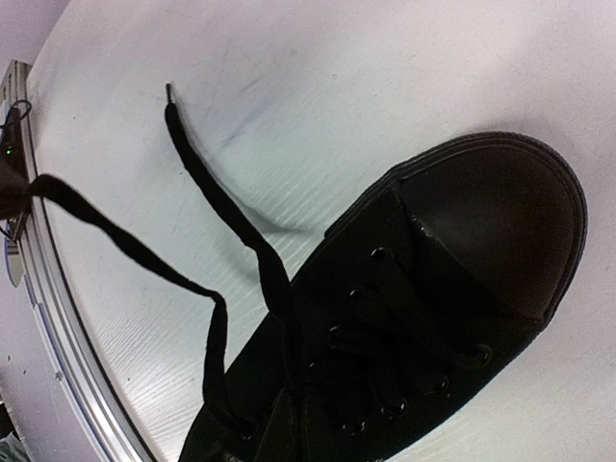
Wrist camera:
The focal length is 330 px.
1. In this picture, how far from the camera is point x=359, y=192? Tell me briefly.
The depth of point x=359, y=192 is 15.2 centimetres.
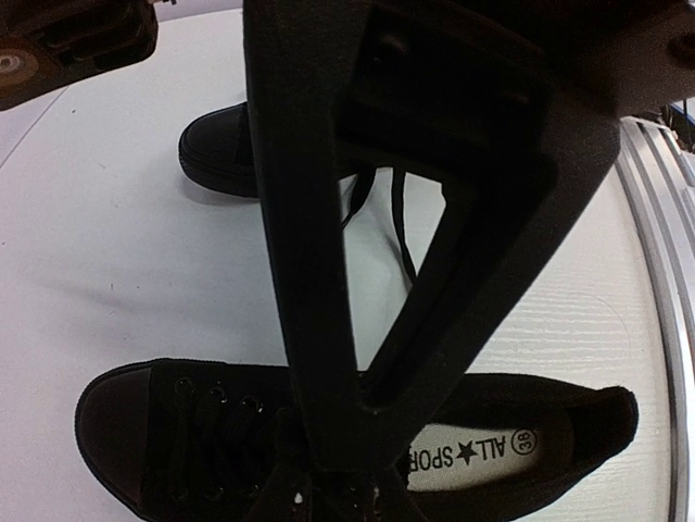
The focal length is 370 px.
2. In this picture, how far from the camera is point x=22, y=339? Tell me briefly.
The depth of point x=22, y=339 is 21.0 centimetres.
